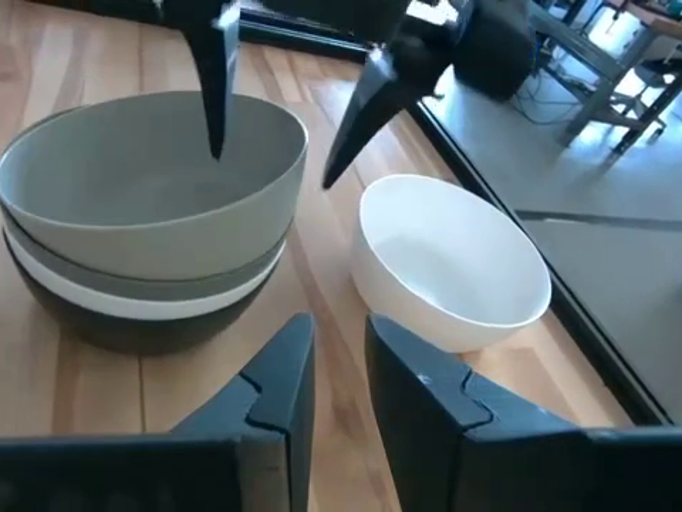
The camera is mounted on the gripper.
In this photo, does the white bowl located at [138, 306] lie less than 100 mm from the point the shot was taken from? No
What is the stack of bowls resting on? The stack of bowls is resting on a wooden surface.
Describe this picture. Dark gripper fingers are seen over a wooden surface holding a stack of bowls and a separate white bowl, with a grey floor and some furniture in the background.
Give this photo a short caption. Robot grippers near bowls on a wooden tabletop.
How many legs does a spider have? A spider has eight legs.
